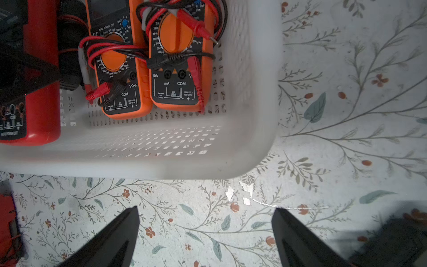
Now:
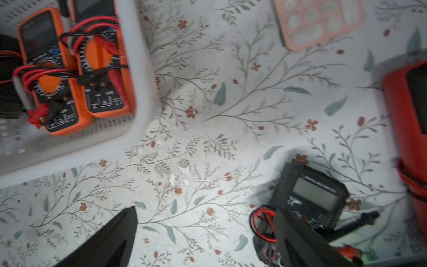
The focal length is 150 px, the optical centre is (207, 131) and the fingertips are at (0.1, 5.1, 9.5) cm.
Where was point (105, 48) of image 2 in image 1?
[193, 28]
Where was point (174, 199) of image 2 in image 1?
[228, 214]
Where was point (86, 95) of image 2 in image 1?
[153, 81]
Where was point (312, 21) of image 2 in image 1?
out of view
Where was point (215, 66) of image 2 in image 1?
[316, 69]
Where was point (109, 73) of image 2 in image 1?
[188, 60]
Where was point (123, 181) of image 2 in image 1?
[172, 179]
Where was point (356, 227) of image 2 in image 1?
out of view
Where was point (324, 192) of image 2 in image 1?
out of view
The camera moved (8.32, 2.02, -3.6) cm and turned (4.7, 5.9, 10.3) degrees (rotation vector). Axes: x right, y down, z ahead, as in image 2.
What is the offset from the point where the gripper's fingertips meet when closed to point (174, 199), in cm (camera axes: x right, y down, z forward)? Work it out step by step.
Same point in image 1: (228, 214)
Lens distortion: small
Without the rotation = (228, 214) rotated by (-4.7, -5.9, -10.3) degrees = (229, 225)
Disparity in x = 229 − 174 = 55 px
Pixels from centre = 229 − 207 = 22 px
Depth = (focal length × move right − pixels from centre × move ahead) / disparity = (150 × 8.32 − 22 × (-3.6)) / 55 = (1248 − (-79.2)) / 55 = 1327.2 / 55 = 24.1 cm
Right of the camera ≈ -5.3 cm
Down from the camera ≈ 10.2 cm
From the fingertips = (right, down, depth) − fingertips = (-5.3, 10.2, 24.1) − (0.1, 5.1, 9.5) = (-5.4, 5.1, 14.6) cm
Is that point where the fingertips would close? no
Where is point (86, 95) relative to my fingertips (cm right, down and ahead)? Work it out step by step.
Same point in image 1: (153, 81)
Lens distortion: small
Without the rotation = (153, 81) rotated by (-4.7, -5.9, -10.3) degrees = (129, 104)
Disparity in x = 129 − 86 = 43 px
Pixels from centre = 129 − 207 = -78 px
Depth = (focal length × move right − pixels from centre × move ahead) / disparity = (150 × 8.32 − (-78) × (-3.6)) / 43 = (1248 − 280.8) / 43 = 967.2 / 43 = 22.5 cm
Right of the camera ≈ -18.1 cm
Down from the camera ≈ -4.9 cm
From the fingertips = (right, down, depth) − fingertips = (-18.1, -4.9, 22.5) − (0.1, 5.1, 9.5) = (-18.2, -10.0, 13.0) cm
Is that point where the fingertips would close? no
